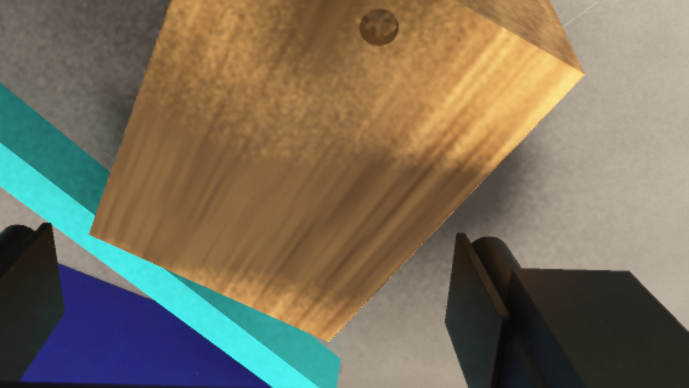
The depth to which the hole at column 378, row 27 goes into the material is 5 millimeters.
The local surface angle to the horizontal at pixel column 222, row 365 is 90°.
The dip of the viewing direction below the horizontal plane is 50°.
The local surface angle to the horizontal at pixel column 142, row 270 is 0°.
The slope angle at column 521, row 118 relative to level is 0°.
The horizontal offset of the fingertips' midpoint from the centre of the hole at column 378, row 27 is 48 millimeters.
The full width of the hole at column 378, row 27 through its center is 8 millimeters.
